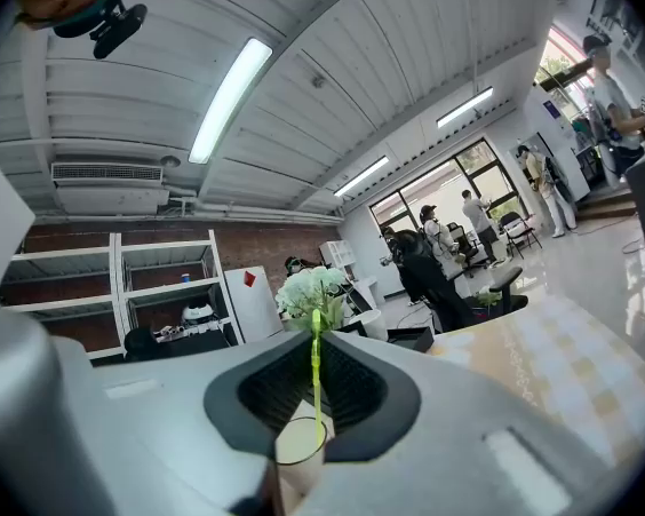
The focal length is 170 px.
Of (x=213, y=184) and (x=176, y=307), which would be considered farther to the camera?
(x=213, y=184)

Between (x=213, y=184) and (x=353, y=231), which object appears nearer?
(x=213, y=184)

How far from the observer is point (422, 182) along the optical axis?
369.8cm

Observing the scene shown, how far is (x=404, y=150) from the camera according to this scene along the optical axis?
308.2 cm

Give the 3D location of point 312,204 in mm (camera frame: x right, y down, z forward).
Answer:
(-230, -1274, 3961)

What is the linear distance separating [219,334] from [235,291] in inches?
20.92

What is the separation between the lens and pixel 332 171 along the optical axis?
9.546 feet

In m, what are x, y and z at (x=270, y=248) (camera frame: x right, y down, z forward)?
(-0.948, -0.162, 3.064)

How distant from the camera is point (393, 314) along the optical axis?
2.95 m

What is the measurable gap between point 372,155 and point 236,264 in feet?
10.24

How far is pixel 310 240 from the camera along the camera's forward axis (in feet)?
12.99

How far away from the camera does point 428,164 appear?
11.378 ft

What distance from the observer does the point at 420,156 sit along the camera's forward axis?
3401 millimetres

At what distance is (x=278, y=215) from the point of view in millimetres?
3147

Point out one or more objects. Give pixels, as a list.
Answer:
- stick (315, 375)
- cup (297, 444)

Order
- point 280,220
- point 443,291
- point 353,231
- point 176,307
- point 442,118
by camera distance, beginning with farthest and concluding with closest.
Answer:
point 353,231 > point 280,220 > point 442,118 > point 176,307 > point 443,291

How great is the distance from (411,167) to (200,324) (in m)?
4.82

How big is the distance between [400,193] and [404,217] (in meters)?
0.62
